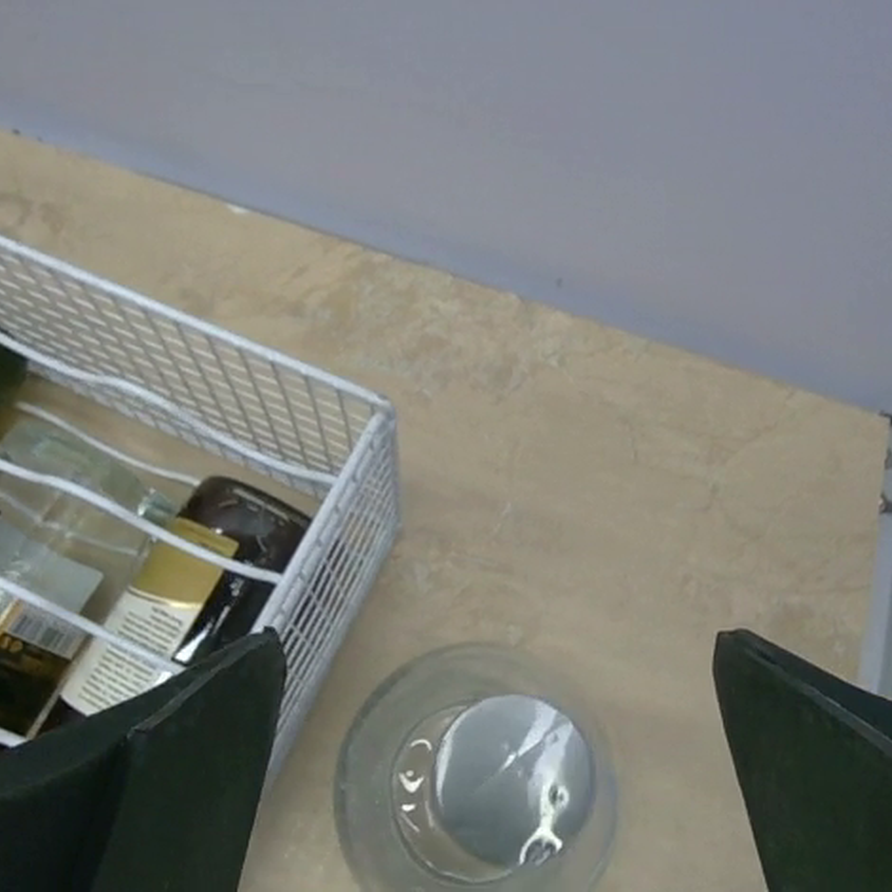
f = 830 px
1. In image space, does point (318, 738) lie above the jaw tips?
No.
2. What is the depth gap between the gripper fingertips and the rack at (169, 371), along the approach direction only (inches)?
Roughly 7.7 in.
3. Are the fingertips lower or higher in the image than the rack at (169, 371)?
In the image, the fingertips appear lower than the rack at (169, 371).
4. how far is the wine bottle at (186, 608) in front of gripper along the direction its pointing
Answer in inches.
Still 4.3 in.
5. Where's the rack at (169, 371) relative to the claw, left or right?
Left!
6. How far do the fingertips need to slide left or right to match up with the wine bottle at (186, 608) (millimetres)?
121 mm to the left or so.
